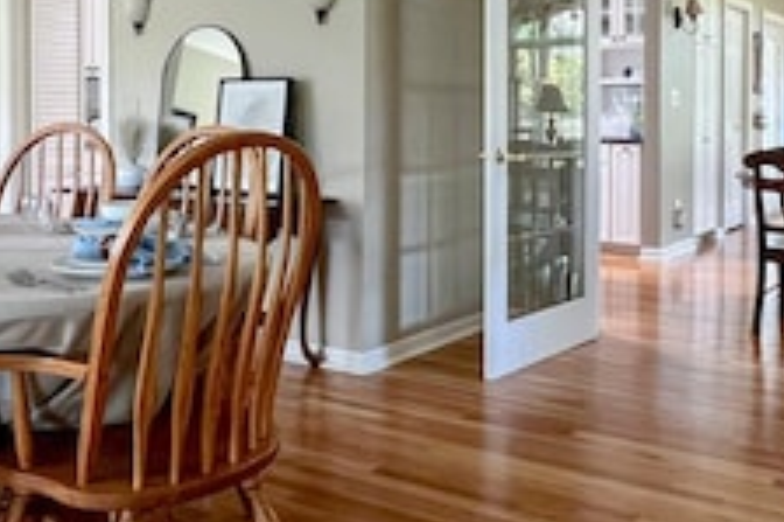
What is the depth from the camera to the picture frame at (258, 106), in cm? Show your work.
Edge pixels: (215, 106), (292, 106)
Physical size across the view ≈ 32.8 cm
Size in the image = 292 - 215 = 77 px
Focal length ≈ 1020 px
Depth = focal length · physical size / size in the image = 1020 · 32.8 / 77 = 434.5 cm
